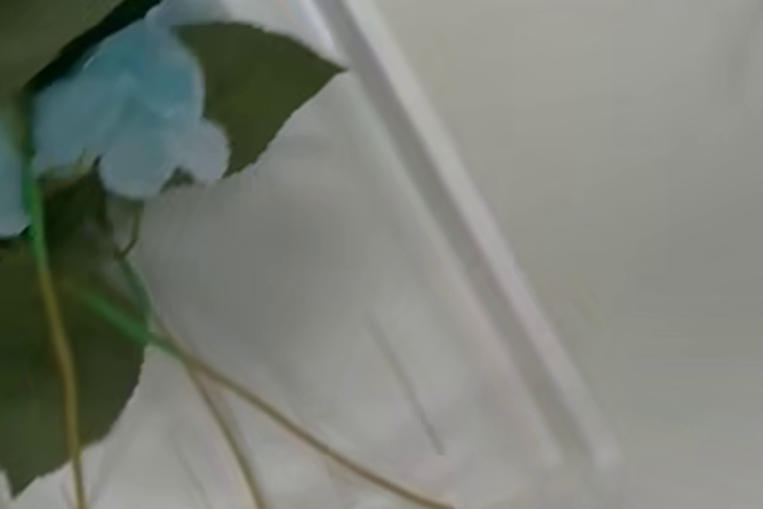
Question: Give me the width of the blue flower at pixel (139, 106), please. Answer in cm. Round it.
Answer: 6cm.

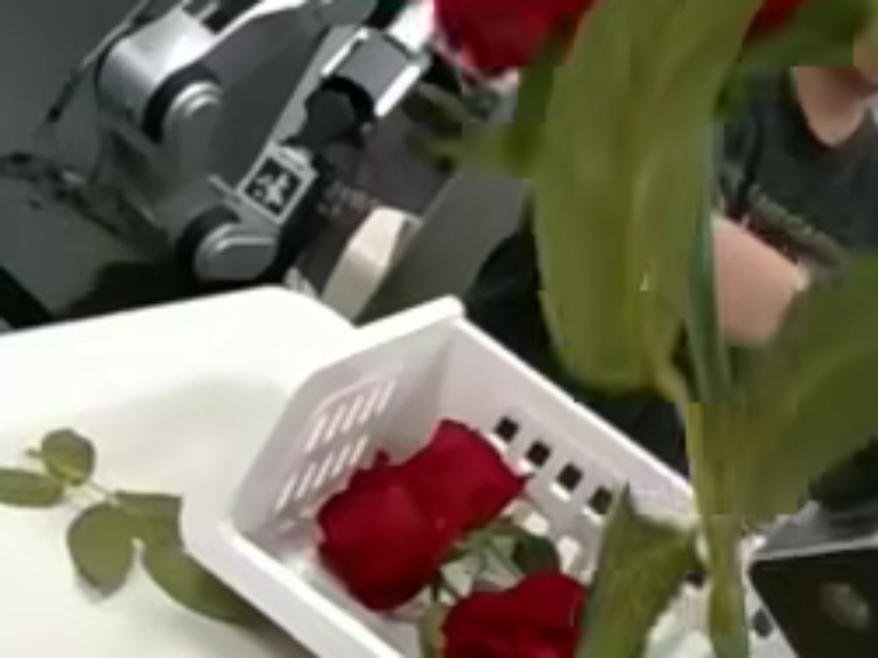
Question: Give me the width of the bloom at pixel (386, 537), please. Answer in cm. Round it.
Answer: 6cm.

